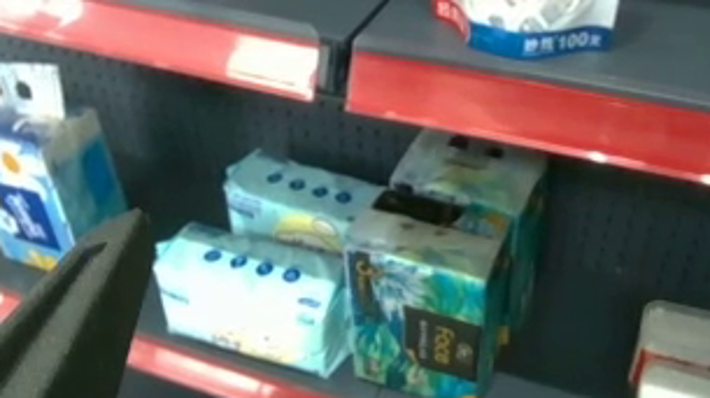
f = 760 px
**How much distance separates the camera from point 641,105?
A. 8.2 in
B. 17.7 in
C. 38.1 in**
B.

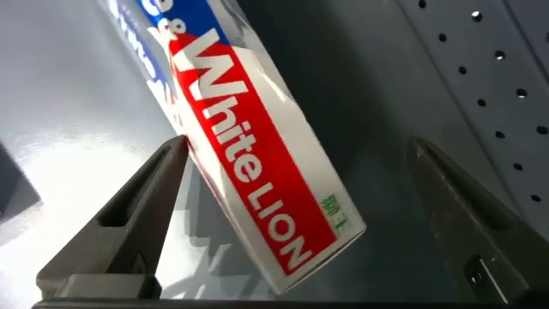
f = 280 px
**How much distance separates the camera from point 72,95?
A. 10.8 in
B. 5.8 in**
B.

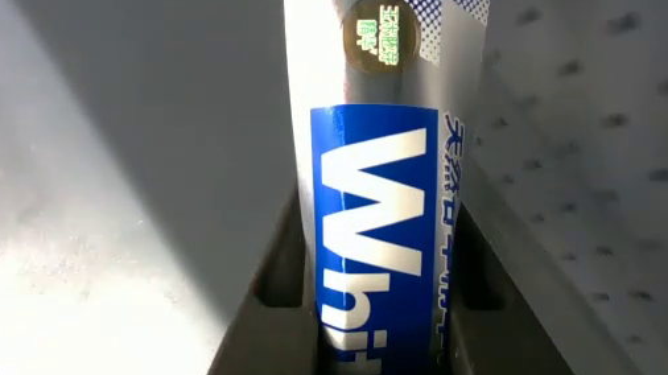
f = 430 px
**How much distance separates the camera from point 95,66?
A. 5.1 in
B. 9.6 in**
B.

